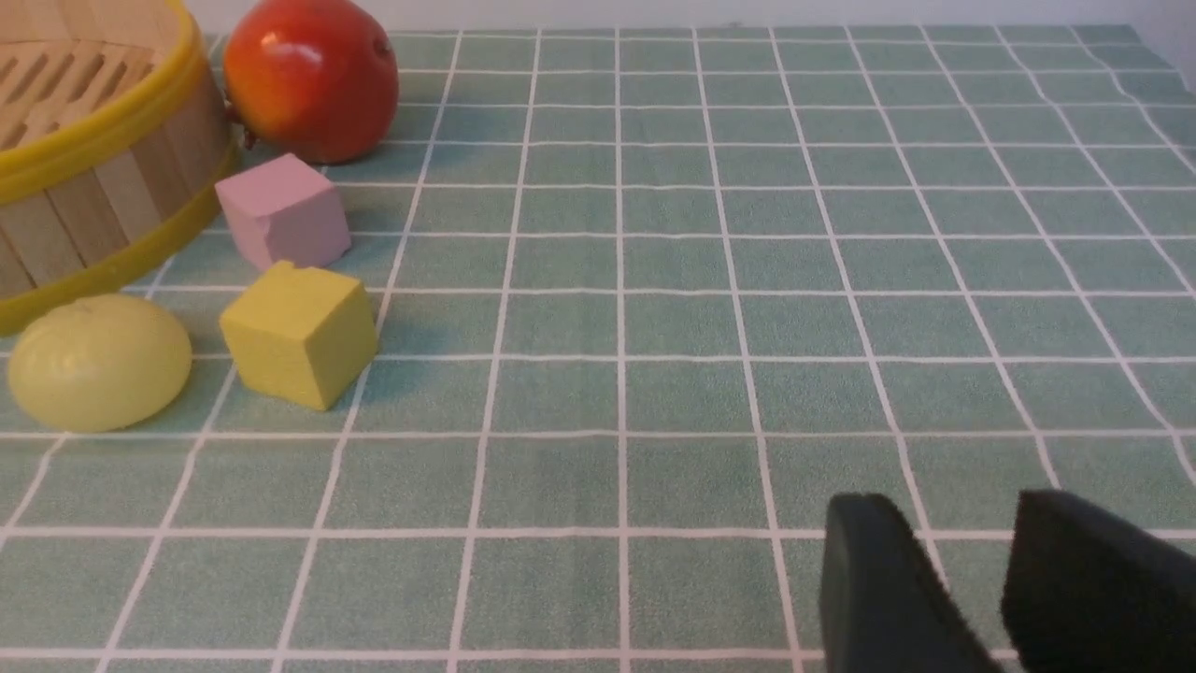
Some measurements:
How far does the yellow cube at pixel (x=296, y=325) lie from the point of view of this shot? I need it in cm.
28.9 centimeters
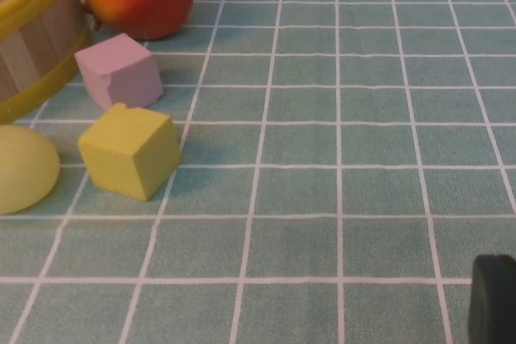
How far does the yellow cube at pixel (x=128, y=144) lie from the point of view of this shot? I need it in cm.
28.9 centimeters
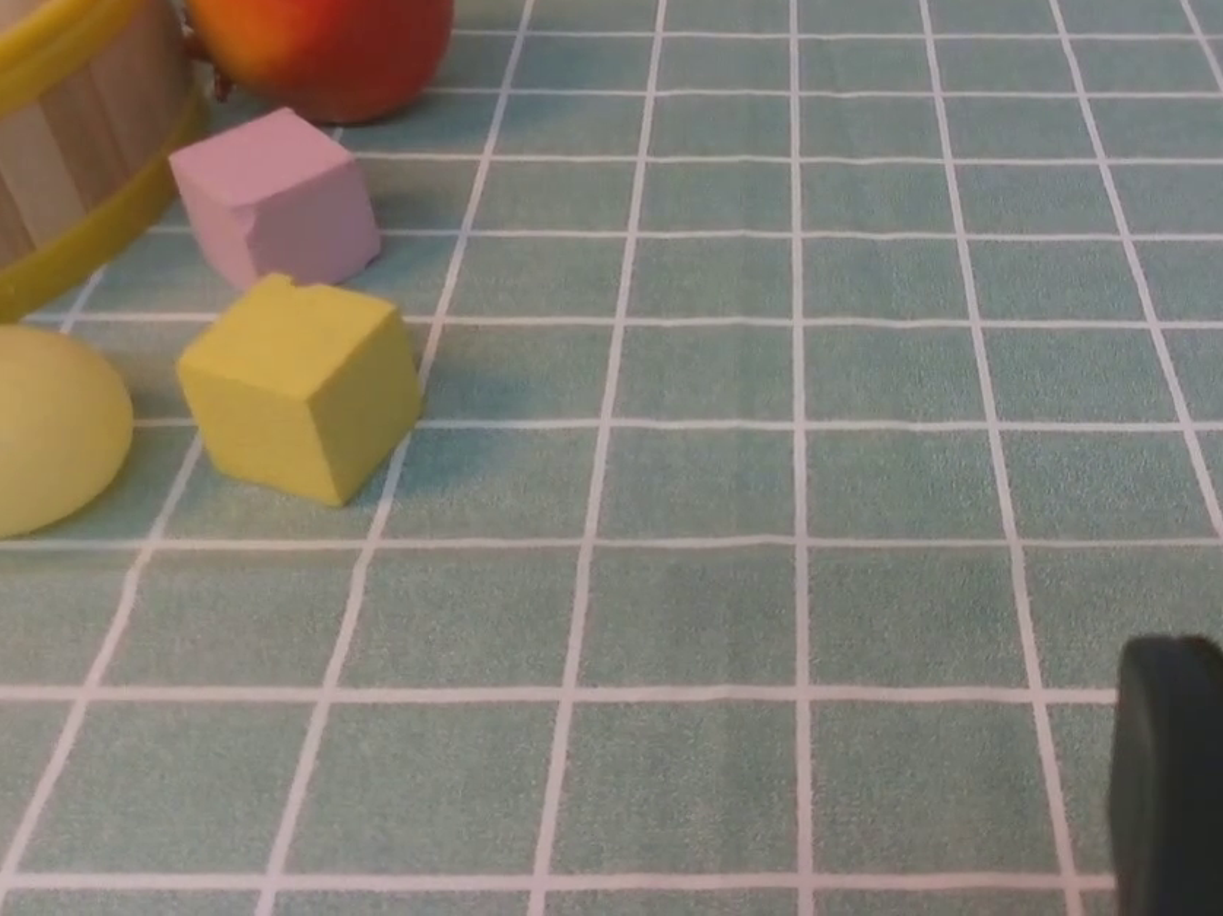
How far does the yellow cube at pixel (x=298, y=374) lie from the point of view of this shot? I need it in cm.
29.2 centimeters
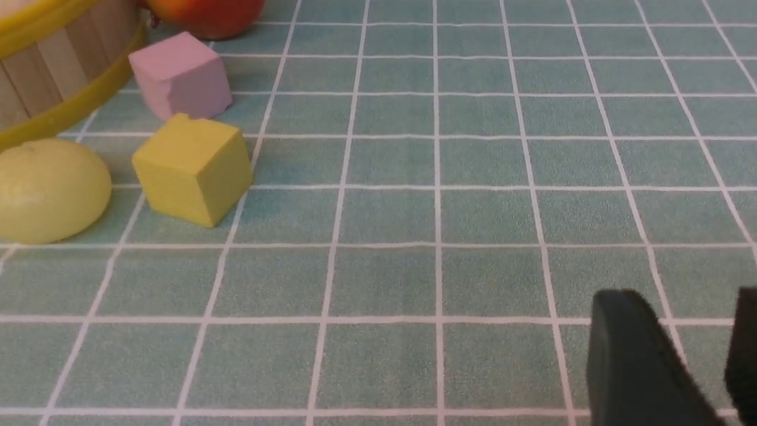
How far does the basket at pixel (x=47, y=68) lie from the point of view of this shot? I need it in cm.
33.9 centimeters
